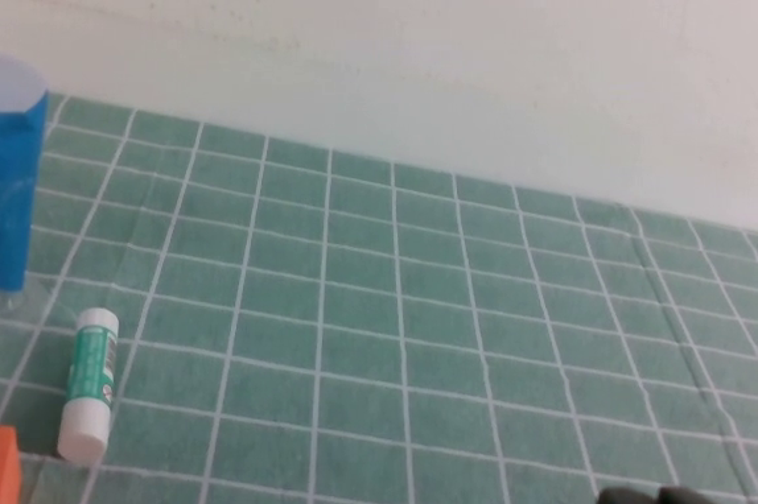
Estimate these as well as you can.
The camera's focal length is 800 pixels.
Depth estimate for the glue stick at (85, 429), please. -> About 349 mm.
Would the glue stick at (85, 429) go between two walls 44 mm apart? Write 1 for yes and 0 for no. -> 1
